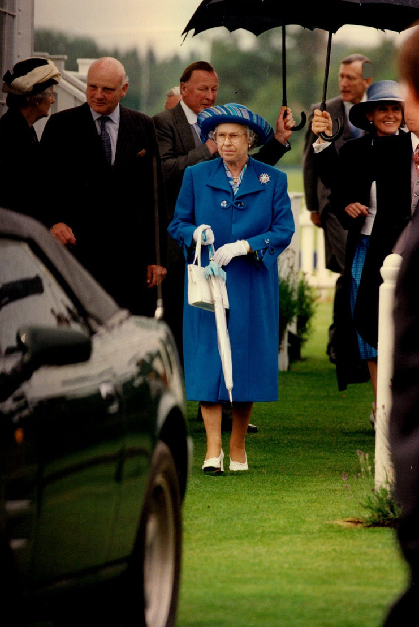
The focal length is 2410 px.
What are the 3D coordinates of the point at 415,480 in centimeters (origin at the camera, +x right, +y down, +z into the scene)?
(50, 41, 588)

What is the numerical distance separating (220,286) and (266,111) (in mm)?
869

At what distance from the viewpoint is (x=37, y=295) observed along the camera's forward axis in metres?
7.20

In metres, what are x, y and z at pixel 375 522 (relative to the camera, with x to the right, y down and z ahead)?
(0.65, 0.81, 9.39)

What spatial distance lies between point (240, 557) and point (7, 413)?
1.98m

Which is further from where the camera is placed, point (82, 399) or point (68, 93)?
point (68, 93)

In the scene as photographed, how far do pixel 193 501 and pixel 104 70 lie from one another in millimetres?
1835

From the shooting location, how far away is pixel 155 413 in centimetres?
757

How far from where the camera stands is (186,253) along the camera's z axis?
11781 mm

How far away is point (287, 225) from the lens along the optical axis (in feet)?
39.6

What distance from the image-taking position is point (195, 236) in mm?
11554

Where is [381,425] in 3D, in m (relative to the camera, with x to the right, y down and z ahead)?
(0.76, 0.50, 10.69)

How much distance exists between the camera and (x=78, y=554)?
7.12 m

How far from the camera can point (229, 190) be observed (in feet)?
39.3

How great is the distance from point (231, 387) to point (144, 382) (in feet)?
13.2

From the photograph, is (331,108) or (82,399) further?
(331,108)

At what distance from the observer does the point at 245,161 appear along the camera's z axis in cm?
1204

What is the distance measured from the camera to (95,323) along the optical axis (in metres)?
7.49

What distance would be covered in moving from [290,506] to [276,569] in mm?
1809

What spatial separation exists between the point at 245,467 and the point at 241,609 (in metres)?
4.43

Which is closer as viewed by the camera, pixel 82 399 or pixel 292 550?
pixel 82 399

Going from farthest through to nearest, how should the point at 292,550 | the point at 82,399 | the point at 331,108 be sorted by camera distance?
1. the point at 331,108
2. the point at 292,550
3. the point at 82,399

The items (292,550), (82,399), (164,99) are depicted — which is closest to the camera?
(82,399)
